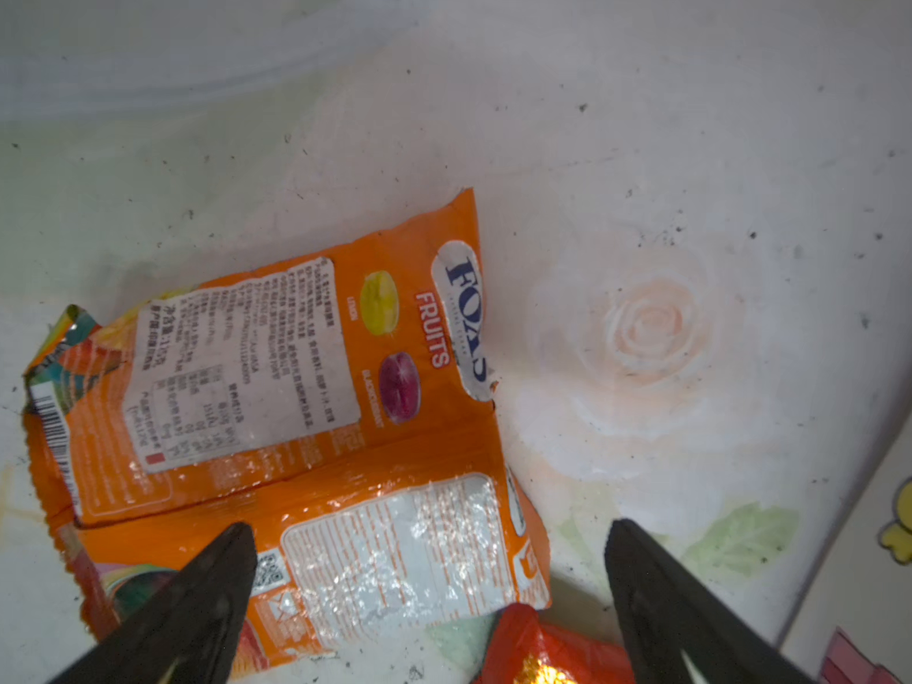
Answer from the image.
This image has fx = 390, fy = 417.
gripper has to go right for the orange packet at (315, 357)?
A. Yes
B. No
B.
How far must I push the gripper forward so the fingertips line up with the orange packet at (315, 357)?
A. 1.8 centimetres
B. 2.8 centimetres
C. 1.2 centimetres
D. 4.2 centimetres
B.
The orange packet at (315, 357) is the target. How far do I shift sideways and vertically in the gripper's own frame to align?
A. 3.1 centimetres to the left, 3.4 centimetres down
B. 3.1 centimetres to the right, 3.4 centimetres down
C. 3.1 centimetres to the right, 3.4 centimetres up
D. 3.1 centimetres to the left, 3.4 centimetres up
D.
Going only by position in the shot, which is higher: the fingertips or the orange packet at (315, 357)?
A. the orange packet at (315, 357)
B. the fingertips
A.
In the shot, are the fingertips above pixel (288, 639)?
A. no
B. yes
B.
